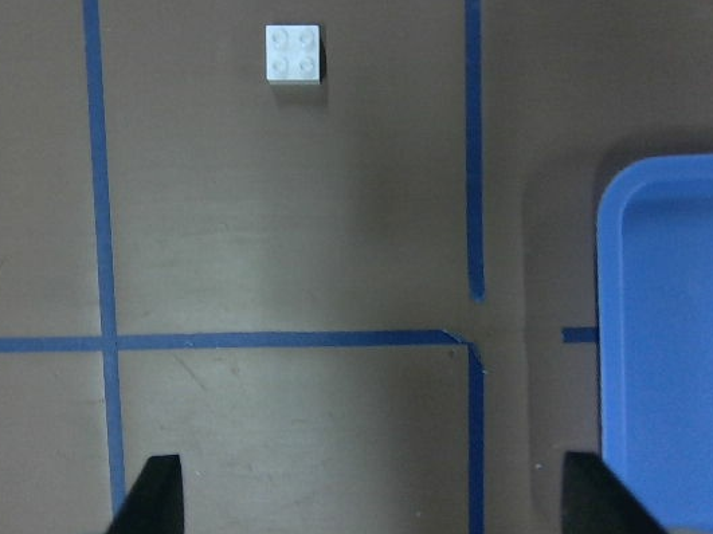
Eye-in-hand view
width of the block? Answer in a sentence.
A grasp on the block requires a jaw opening of about 3.3cm.

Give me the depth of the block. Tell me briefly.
The scene depth at the block is 37.7cm.

